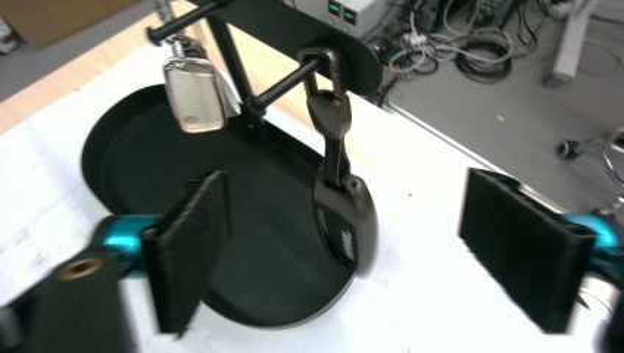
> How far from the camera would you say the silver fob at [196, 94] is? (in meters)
Close to 0.250 m.
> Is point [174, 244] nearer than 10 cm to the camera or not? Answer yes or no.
Yes
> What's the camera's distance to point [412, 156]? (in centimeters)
About 33.8 cm.
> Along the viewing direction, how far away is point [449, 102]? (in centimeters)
Close to 117.1 cm.
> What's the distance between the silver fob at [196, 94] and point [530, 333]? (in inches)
The distance is about 12.2 in.
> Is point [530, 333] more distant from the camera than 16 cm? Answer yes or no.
Yes
